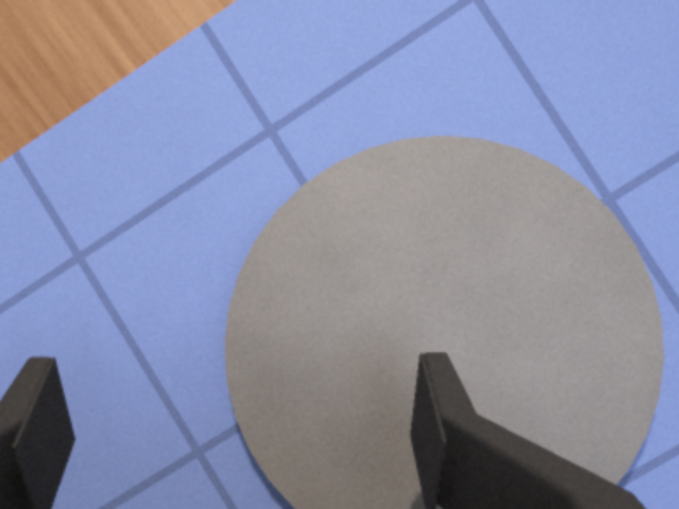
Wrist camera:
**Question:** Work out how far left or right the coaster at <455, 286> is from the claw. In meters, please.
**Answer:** right by 0.048 m

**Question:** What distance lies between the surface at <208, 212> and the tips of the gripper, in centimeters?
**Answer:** 5.2 cm

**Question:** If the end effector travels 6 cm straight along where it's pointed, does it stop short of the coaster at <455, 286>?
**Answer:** no

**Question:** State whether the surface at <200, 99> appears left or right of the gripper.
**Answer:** left

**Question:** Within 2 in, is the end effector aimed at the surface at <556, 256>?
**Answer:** no

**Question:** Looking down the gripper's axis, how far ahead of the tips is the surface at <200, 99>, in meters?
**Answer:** 0.063 m

